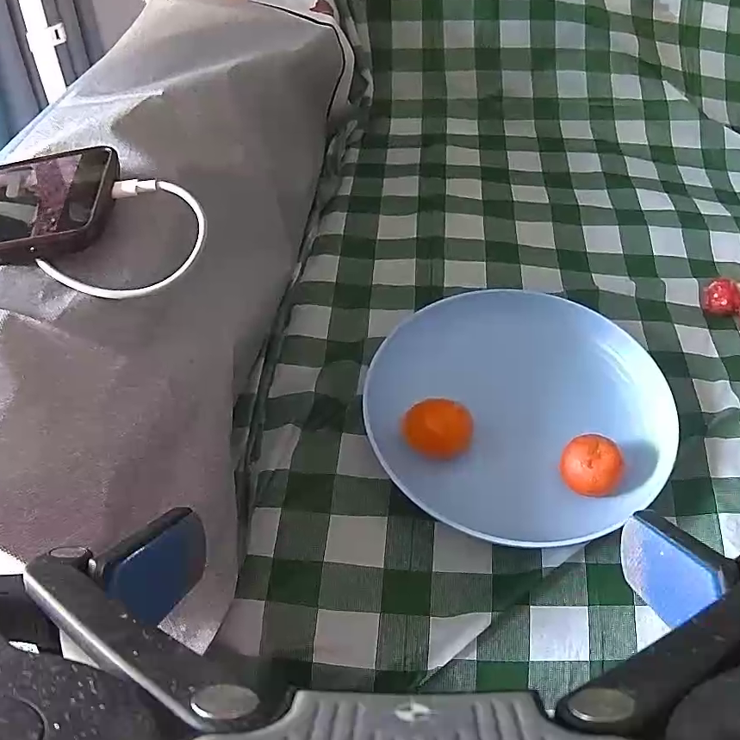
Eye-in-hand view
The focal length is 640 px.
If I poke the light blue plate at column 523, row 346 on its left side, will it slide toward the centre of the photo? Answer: no
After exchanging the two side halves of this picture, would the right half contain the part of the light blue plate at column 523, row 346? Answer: no
